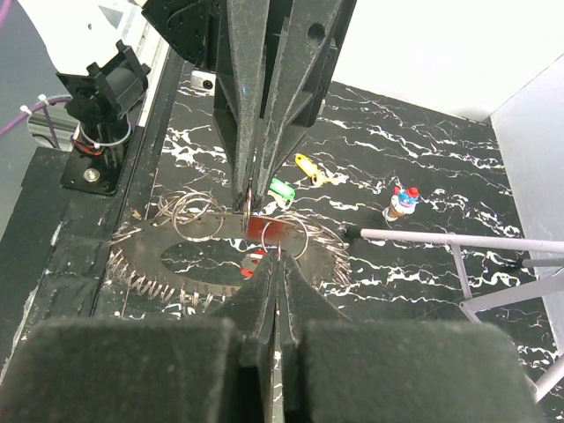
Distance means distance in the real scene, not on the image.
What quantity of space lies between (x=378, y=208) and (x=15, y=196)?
53.5cm

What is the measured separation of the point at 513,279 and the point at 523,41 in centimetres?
45.9

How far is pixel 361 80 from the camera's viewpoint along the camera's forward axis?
0.738 m

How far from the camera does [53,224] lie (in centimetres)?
43.4

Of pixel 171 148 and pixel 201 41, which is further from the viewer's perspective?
pixel 171 148

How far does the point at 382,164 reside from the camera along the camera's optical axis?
2.135ft

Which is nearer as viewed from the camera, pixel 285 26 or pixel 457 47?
pixel 285 26

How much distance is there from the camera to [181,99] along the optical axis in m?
0.575

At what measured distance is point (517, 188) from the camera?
2.385ft

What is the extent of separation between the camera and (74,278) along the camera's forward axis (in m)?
0.419

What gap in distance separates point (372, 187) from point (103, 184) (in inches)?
17.03

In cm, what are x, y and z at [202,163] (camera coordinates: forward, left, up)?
(53.5, 12.4, 8.0)

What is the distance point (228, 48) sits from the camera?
0.547 ft

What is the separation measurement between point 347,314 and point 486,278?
294 millimetres

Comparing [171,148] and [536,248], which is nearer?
[536,248]

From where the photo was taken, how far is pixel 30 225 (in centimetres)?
42.5

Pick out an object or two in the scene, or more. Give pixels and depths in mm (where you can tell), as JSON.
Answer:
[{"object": "keyring", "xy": [141, 256]}, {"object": "small wire ring", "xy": [291, 231]}, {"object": "yellow key", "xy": [308, 166], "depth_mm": 591}, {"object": "red key", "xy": [250, 267]}, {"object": "green key", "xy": [280, 188], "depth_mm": 555}]

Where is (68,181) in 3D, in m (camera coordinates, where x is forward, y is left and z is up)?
(0.459, 0.287, 0.045)
